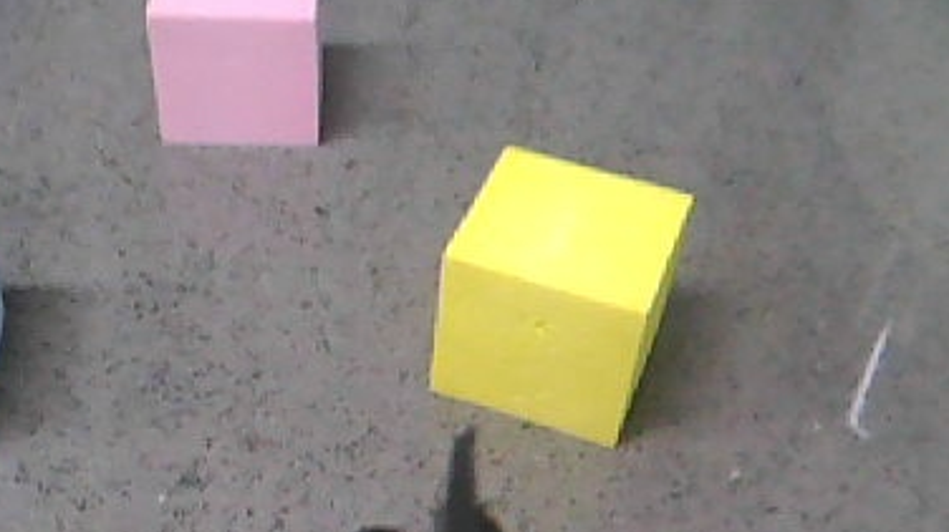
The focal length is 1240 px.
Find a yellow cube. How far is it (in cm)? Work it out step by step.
Location: (561, 255)
Edges: (512, 413), (590, 168)
Size in pixels = √((590 − 512)² + (413 − 168)²) = 257 px
Physical size ≈ 8.1 cm
Depth = focal length × physical size / size in pixels = 1240 × 8.1 / 257 = 39.1 cm
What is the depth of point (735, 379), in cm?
40.9
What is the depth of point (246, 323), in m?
0.419
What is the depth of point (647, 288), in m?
0.352
